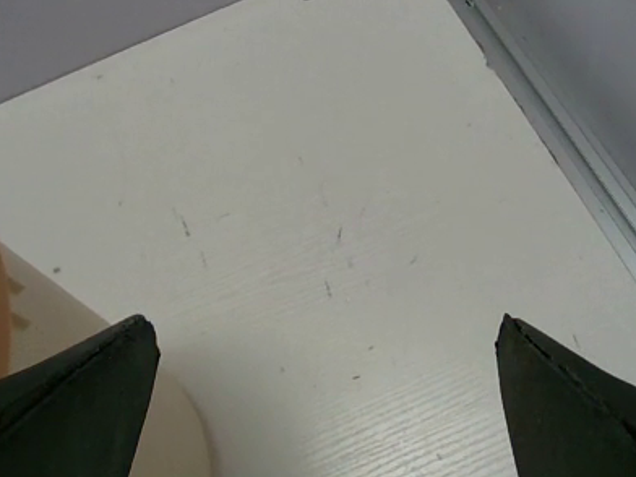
deeper object, the surface at column 490, row 440 vs the surface at column 593, row 25: surface at column 593, row 25
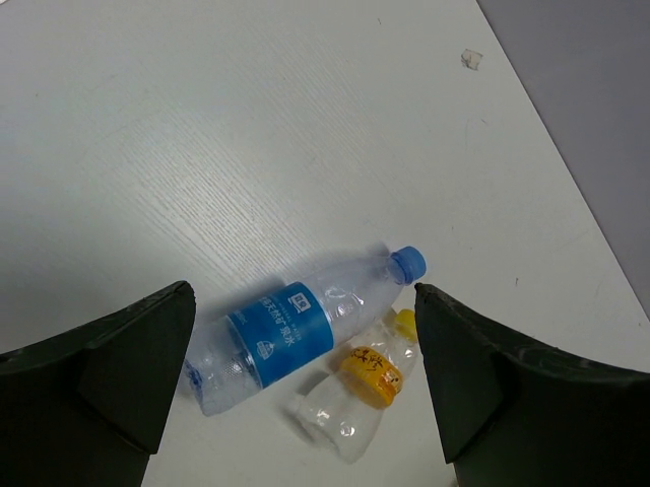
deeper object, the surface at column 631, row 76 vs the surface at column 169, row 345: surface at column 631, row 76
